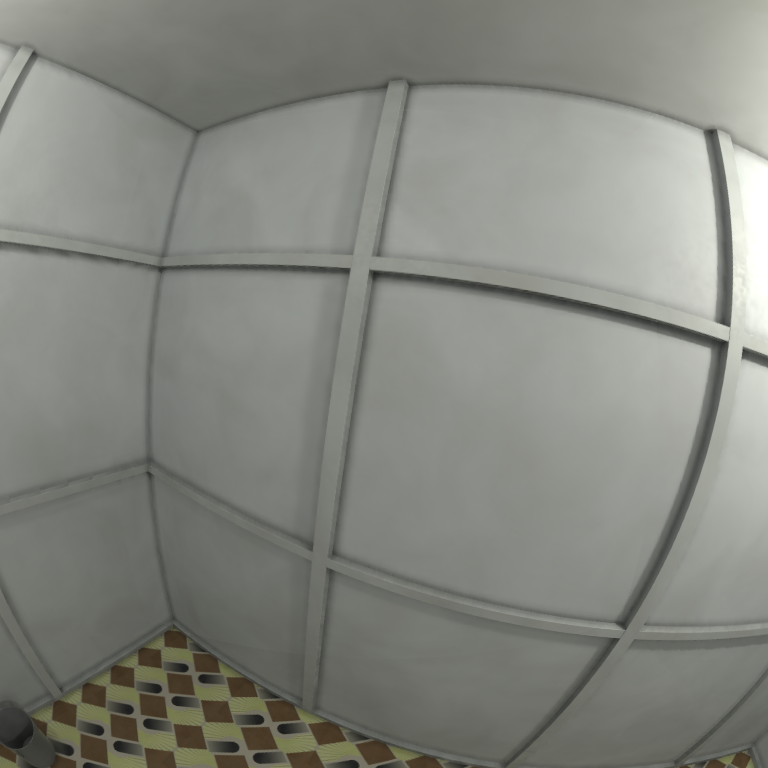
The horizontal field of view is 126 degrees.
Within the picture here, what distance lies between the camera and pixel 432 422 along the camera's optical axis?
0.95 meters

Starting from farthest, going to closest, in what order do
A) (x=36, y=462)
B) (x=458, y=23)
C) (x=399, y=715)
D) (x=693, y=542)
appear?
(x=399, y=715) → (x=36, y=462) → (x=693, y=542) → (x=458, y=23)

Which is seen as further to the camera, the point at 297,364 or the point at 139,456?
the point at 139,456

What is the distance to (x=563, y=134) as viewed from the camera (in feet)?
2.44

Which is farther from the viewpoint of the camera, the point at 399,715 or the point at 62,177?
the point at 399,715

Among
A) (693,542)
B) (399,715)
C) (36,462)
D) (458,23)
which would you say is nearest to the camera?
(458,23)

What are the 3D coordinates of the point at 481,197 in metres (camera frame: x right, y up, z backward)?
(0.270, 0.517, -0.851)

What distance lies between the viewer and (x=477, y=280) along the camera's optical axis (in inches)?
33.30

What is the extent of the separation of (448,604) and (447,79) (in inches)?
65.82

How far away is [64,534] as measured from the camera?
963mm

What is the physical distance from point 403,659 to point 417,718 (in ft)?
1.50

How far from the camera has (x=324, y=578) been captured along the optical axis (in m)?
1.08

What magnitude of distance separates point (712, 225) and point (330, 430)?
1.31 m

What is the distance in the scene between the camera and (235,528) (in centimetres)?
125.5

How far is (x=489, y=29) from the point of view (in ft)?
1.80

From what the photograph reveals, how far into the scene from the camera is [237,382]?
1.18 metres

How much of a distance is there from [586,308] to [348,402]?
70.3cm

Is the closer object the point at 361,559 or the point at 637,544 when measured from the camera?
the point at 637,544

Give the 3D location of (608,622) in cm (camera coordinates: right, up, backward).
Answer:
(73.3, -77.9, -78.9)

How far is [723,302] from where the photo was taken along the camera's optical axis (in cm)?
63.0

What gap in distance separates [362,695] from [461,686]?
1.603ft

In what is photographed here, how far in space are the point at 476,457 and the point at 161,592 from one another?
1.97 meters

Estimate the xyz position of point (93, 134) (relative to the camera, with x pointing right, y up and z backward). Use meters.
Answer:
(-1.112, 0.955, -0.758)
